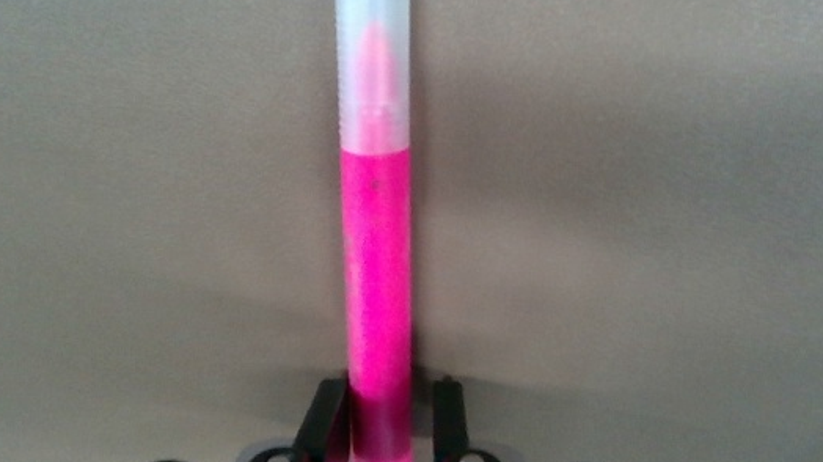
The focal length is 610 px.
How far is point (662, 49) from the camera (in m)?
0.128
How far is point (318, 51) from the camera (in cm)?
13.5
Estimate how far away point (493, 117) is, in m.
0.136
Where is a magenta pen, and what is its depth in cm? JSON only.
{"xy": [373, 7], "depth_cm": 12.4}
